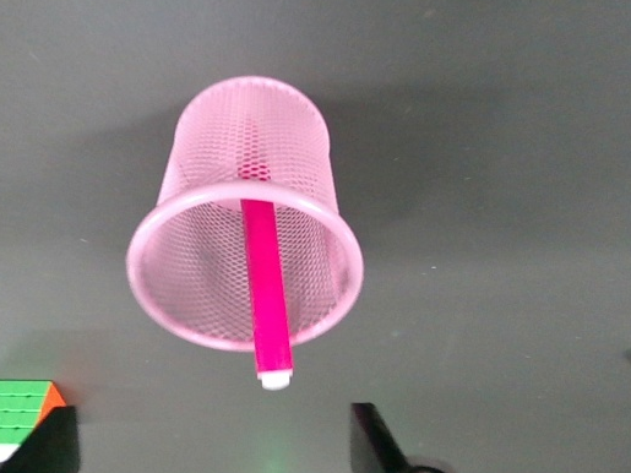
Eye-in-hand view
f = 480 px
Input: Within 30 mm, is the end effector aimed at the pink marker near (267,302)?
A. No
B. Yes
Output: A. No
